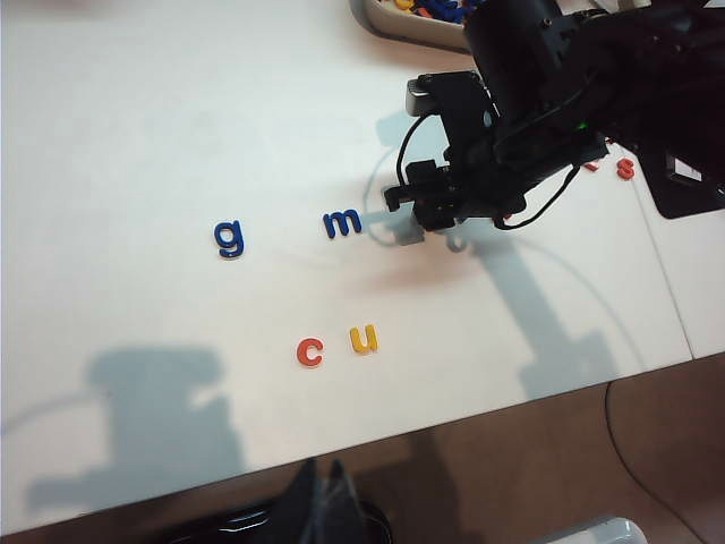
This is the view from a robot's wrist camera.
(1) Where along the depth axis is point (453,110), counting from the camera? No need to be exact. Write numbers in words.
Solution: forty-two centimetres
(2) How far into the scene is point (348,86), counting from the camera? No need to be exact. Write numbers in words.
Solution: fifty-three centimetres
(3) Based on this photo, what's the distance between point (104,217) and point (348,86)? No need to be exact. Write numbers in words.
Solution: twenty-seven centimetres
